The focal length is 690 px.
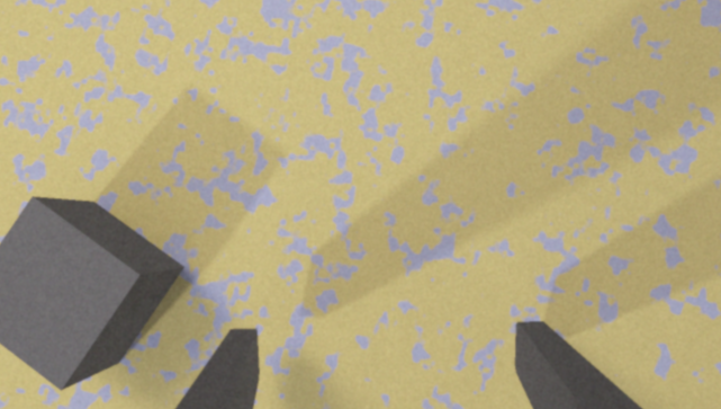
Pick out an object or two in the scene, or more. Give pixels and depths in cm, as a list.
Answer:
- cube (69,289): 15.8 cm

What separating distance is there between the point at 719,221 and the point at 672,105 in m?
0.032

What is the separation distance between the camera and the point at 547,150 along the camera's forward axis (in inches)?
7.22

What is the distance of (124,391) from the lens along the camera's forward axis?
0.189 metres

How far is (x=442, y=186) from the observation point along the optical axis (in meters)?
0.185

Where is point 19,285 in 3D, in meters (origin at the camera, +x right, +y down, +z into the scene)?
(-0.079, 0.019, 0.159)

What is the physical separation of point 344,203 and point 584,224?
6.3 cm

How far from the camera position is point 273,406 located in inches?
7.33

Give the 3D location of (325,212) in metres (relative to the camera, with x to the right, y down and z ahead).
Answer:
(-0.009, 0.002, 0.187)

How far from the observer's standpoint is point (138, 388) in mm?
189

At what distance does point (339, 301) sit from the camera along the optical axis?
0.186 m

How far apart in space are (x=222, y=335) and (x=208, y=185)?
0.041 meters

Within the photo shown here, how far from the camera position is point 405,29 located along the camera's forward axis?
187mm

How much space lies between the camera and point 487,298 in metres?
0.183
